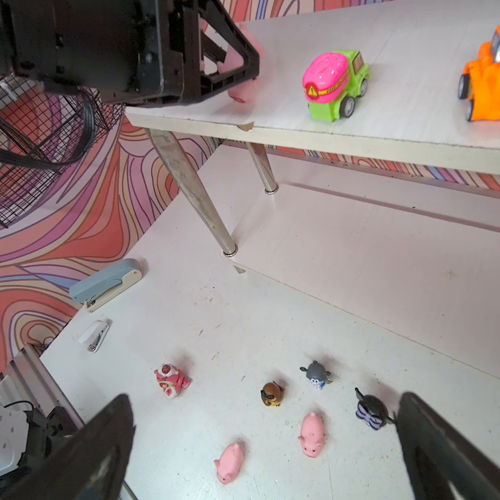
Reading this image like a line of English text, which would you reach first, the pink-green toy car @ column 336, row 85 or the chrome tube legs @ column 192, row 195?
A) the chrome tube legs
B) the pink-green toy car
A) the chrome tube legs
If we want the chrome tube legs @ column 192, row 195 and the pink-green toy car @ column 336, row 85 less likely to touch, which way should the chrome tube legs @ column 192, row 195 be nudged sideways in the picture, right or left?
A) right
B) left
B) left
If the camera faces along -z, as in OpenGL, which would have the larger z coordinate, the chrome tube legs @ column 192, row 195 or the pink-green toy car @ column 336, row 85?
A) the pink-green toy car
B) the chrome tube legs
A) the pink-green toy car
